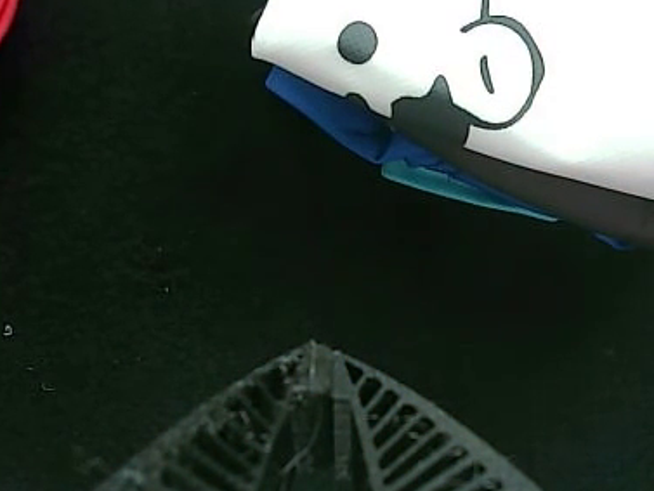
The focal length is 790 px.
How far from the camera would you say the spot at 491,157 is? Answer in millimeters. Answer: Around 211 millimeters.
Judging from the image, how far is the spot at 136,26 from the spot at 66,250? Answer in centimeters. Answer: Around 7.7 centimeters.
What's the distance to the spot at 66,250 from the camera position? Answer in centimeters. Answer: Around 26.5 centimeters.
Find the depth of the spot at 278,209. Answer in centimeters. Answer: Around 27.0 centimeters.
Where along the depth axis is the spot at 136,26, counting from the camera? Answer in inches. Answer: Around 10.2 inches.
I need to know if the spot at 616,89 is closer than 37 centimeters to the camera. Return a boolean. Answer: True
